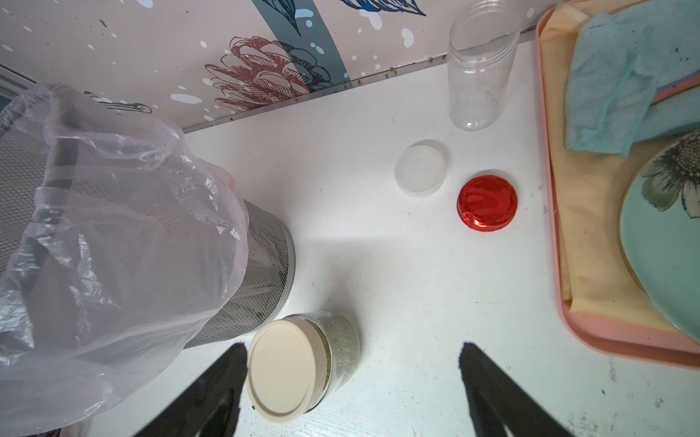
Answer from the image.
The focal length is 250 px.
The side-to-side move that centers the gripper on the blue cloth @ [625, 76] is 28.8 centimetres right.
The side-to-side move that centers the gripper on the beige lid @ [287, 367] is 5.9 centimetres left.
The side-to-side move that centers the gripper on the red lid @ [487, 203] is 15.9 centimetres right.
The side-to-side move that centers the gripper on the pink tray @ [553, 227] is 21.2 centimetres right.
